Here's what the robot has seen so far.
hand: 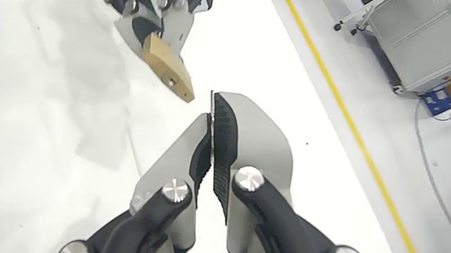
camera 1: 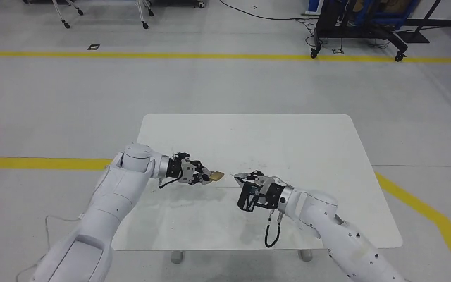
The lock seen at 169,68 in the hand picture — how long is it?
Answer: From one end to the other, the lock seen at 169,68 in the hand picture is roughly 2.0 inches.
